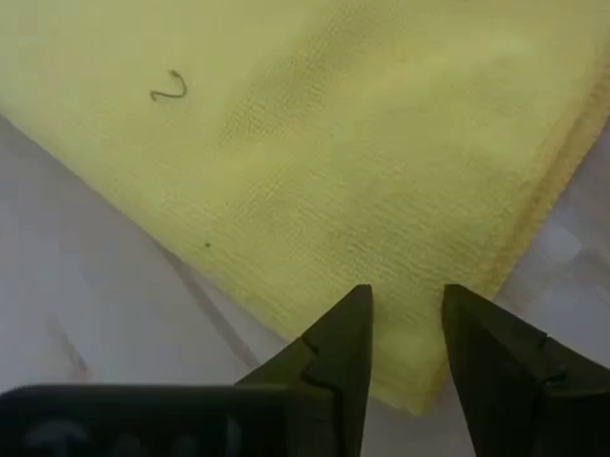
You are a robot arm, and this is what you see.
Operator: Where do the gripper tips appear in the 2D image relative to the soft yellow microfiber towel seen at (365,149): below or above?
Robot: below
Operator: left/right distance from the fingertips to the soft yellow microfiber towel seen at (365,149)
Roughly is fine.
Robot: 1 cm to the left
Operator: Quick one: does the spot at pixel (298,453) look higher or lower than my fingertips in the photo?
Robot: lower
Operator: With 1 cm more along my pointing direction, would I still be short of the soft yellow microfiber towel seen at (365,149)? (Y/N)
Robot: Y
